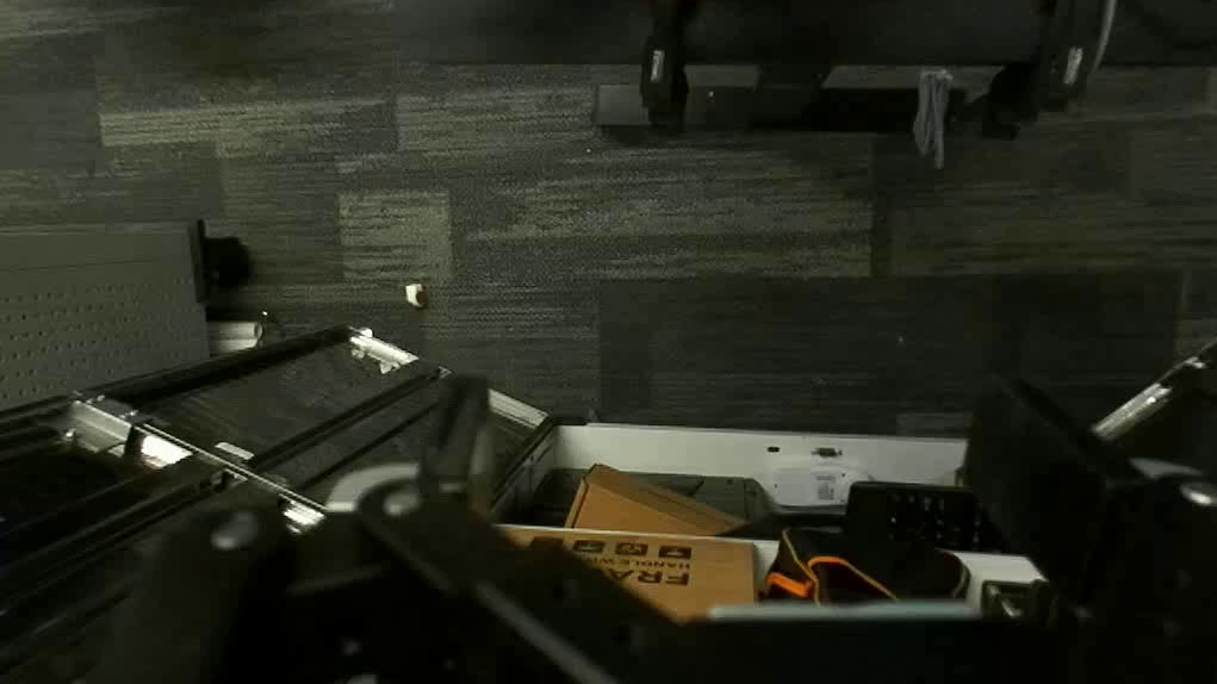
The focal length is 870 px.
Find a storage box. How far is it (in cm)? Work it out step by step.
Location: (621, 504)
Edge pixels: (576, 495), (715, 508)
Apparent span = sqrt((715 - 576)**2 + (508 - 495)**2) = 140 px
Real span ~ 19.0 cm
Depth = focal length * real span / apparent span = 870 * 19.0 / 140 = 118.1 cm
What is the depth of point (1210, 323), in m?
1.338
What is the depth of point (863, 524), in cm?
110.1
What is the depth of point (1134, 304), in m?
1.352
